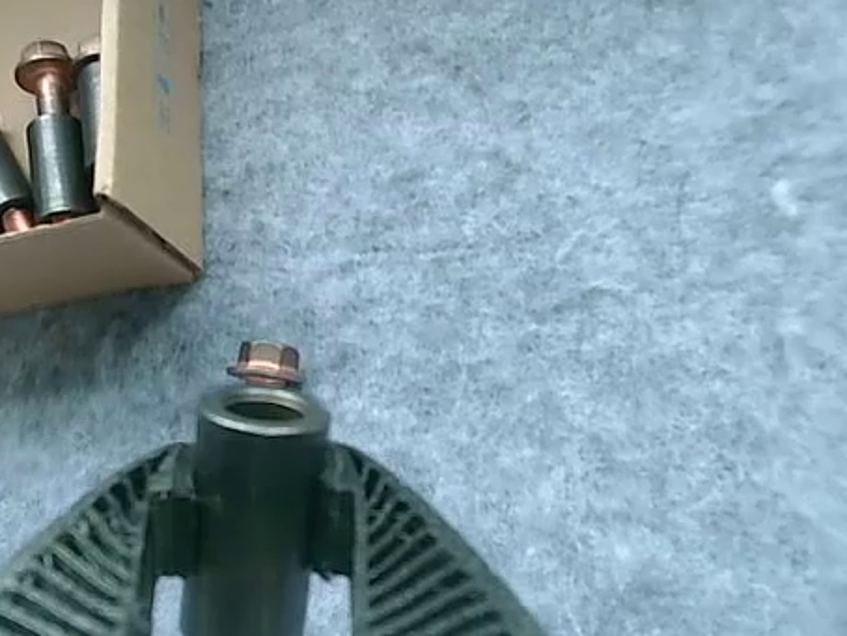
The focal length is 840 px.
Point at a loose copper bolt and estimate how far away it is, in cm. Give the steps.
Pixel: (265, 360)
Edges: (237, 359), (298, 367)
Size in pixels = sqrt((298 - 237)**2 + (367 - 359)**2) = 62 px
Physical size ~ 1.6 cm
Depth = focal length * physical size / size in pixels = 840 * 1.6 / 62 = 21.7 cm
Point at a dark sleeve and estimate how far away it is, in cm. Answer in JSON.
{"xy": [252, 534], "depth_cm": 10.7}
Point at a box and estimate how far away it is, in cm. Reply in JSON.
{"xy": [152, 68], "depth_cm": 22.6}
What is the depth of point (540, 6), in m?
0.23
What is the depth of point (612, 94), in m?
0.22
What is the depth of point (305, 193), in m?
0.24
